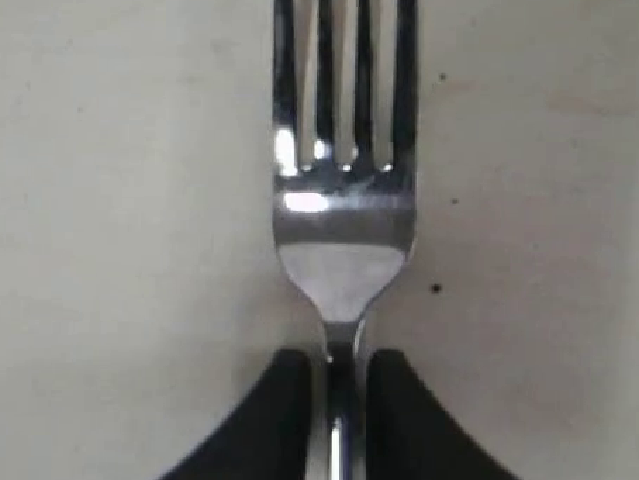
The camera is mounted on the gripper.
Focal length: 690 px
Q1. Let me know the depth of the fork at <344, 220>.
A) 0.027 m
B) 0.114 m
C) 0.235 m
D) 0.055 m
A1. B) 0.114 m

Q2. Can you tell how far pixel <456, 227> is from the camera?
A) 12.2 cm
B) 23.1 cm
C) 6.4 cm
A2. A) 12.2 cm

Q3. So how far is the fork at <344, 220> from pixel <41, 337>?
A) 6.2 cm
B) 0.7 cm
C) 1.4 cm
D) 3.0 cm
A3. A) 6.2 cm

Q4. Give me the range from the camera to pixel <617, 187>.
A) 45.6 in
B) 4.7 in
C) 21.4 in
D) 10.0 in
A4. B) 4.7 in

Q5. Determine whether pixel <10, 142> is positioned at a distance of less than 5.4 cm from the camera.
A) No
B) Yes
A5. A) No

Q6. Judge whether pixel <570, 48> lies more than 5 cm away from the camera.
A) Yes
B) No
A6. A) Yes

